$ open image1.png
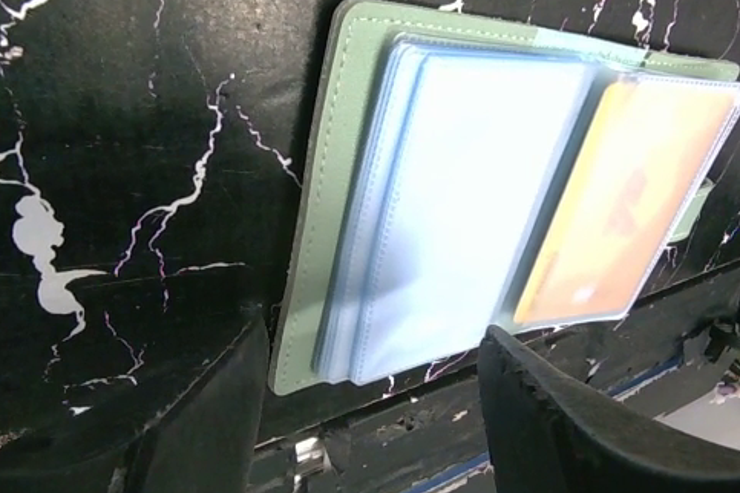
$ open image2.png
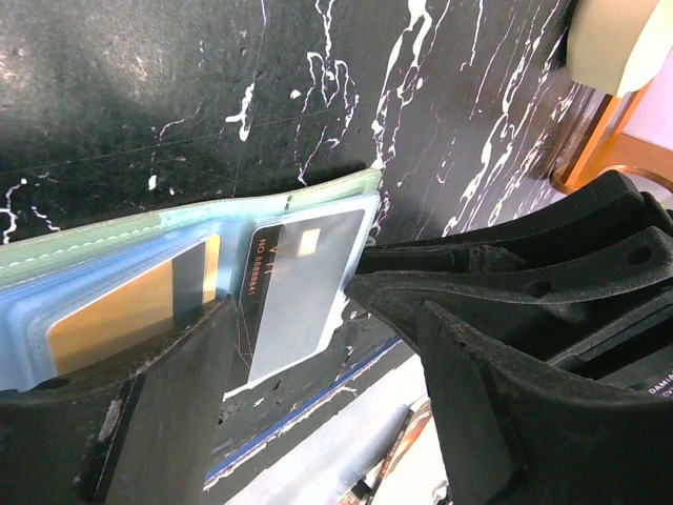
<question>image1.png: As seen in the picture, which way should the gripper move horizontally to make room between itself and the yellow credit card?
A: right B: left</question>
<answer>B</answer>
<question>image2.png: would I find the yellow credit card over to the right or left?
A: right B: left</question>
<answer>B</answer>
